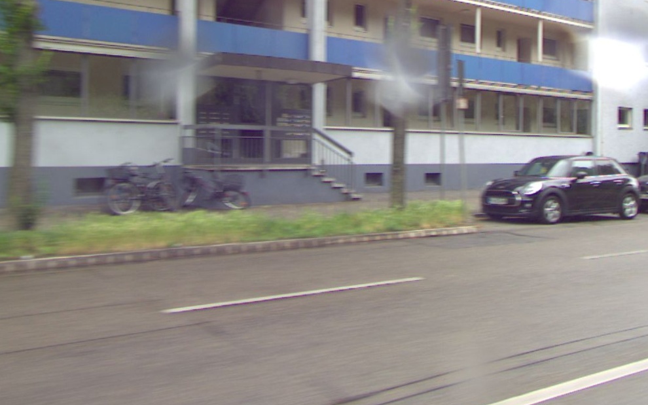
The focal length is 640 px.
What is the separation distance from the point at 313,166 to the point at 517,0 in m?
10.5

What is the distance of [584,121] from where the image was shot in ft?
84.4

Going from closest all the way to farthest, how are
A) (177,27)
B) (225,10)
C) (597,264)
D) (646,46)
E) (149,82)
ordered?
1. (597,264)
2. (177,27)
3. (149,82)
4. (225,10)
5. (646,46)

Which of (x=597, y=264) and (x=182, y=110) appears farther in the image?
(x=182, y=110)

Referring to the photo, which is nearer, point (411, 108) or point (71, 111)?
point (71, 111)

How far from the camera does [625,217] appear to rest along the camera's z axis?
14.1m

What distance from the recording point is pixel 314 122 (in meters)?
17.2

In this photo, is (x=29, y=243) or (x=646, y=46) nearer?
(x=29, y=243)

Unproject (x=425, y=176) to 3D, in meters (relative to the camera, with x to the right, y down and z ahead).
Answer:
(3.19, -0.80, 20.48)

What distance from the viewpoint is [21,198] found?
28.7ft

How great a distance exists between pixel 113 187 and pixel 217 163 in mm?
2356

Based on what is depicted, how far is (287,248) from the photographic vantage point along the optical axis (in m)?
9.64

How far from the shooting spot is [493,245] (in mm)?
9901

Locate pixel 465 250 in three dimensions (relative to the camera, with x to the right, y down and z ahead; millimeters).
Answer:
(2014, 646, 9376)

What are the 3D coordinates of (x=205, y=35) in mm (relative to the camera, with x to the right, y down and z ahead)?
(-2879, -3896, 15298)

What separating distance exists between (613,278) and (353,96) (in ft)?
44.3

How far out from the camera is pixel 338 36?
17.8 m

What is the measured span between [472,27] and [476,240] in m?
12.6

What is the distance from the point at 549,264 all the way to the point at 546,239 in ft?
7.55

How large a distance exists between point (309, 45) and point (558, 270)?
1077cm

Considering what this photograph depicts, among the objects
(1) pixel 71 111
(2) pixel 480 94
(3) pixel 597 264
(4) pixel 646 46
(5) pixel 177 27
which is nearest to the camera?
(3) pixel 597 264

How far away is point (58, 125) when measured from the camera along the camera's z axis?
1338cm

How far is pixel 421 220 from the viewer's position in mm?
11918
